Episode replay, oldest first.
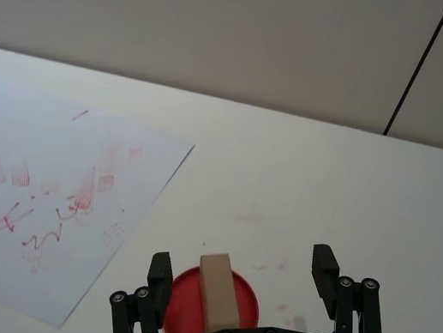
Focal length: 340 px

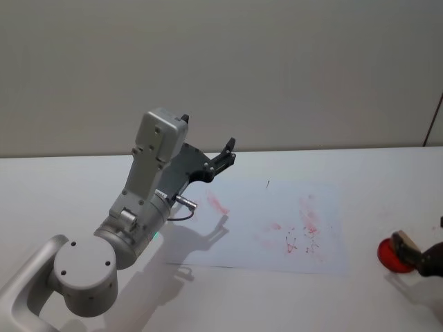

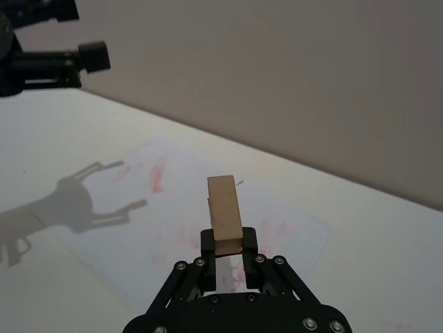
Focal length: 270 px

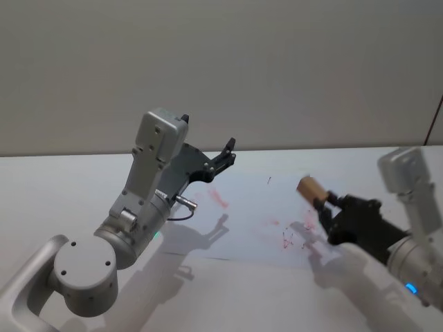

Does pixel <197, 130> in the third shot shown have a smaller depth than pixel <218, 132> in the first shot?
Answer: Nope.
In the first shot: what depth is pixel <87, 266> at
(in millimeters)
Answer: 252
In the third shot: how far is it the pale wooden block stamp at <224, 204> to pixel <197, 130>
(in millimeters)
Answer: 302
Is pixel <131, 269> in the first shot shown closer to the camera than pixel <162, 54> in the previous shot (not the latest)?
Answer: Yep.
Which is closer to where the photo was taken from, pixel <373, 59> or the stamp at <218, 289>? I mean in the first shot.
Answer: stamp at <218, 289>
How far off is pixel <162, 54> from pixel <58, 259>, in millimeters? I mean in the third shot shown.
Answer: 312
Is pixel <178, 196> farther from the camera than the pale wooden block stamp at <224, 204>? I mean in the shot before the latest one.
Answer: Yep.
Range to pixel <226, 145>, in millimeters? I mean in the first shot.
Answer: 348
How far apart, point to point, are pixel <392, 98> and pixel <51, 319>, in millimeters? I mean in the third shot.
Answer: 420
